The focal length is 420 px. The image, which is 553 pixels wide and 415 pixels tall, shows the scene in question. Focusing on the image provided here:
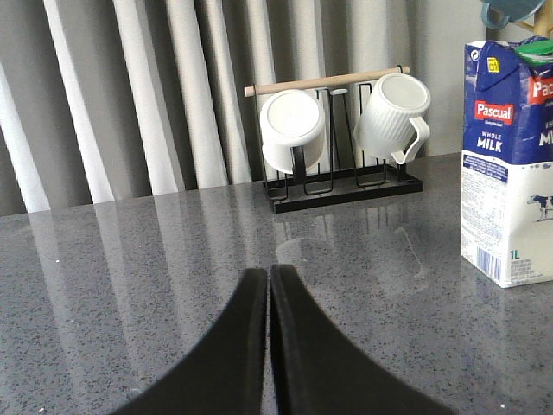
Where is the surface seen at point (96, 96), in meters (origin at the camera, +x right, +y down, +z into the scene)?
(-0.302, -0.154, 0.713)

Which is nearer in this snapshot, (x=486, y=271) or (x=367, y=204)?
(x=486, y=271)

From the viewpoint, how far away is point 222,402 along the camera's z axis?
0.06 m

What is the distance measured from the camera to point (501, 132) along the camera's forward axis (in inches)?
13.54

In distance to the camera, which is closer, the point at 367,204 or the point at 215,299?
the point at 215,299

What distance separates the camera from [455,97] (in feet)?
2.60

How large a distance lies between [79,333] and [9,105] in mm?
496

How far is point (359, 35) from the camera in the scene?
0.75 meters

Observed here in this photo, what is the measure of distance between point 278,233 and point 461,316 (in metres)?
0.24

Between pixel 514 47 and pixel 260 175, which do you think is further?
pixel 260 175

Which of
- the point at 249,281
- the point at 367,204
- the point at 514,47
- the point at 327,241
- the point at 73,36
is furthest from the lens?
the point at 73,36

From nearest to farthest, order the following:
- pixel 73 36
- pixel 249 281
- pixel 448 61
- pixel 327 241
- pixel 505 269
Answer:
pixel 249 281 < pixel 505 269 < pixel 327 241 < pixel 73 36 < pixel 448 61

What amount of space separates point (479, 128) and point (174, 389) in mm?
371

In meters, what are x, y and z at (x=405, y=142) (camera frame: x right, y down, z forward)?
(0.179, -0.064, 0.590)

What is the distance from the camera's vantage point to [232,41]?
732mm

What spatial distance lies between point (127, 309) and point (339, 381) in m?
0.37

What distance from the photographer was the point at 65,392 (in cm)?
29.9

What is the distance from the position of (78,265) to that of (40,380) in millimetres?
206

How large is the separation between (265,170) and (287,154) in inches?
8.34

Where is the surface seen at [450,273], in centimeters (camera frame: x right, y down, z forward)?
(15.9, 7.8, 39.1)

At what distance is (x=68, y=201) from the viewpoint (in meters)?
0.77

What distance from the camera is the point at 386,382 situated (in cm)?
6.5

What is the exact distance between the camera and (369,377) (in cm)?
6.6
